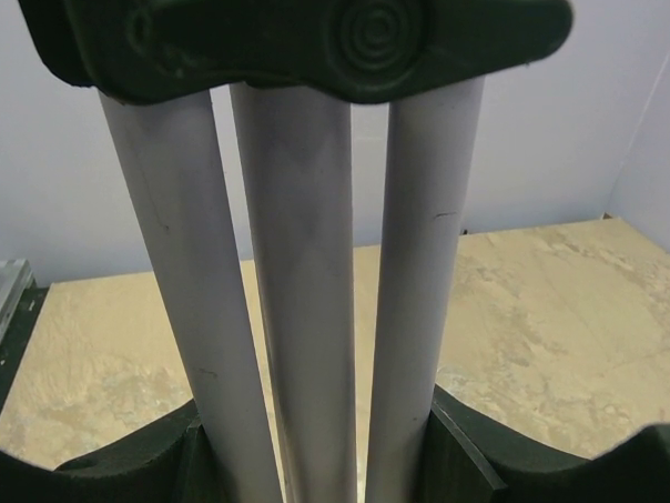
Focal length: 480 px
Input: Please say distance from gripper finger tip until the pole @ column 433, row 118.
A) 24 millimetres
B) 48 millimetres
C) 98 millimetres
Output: C
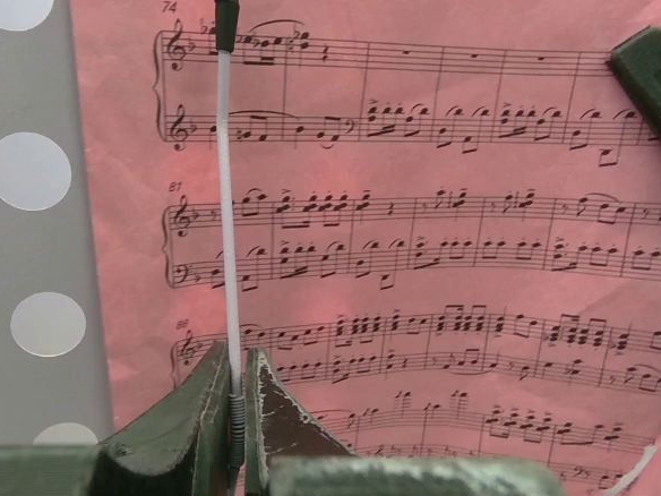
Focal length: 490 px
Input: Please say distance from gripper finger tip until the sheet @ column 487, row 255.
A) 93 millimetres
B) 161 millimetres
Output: A
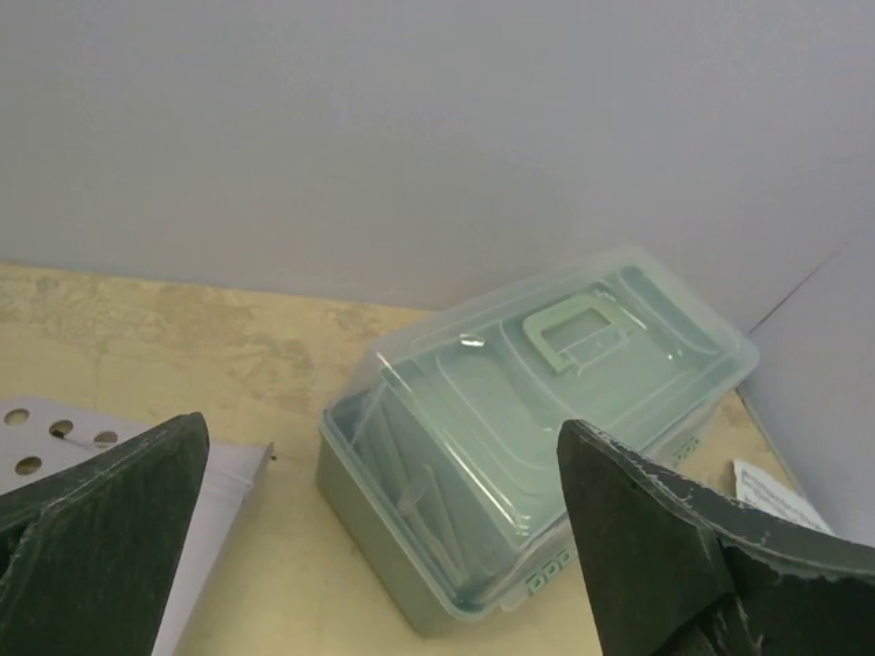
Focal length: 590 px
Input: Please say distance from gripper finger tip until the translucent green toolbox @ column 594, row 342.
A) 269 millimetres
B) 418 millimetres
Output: B
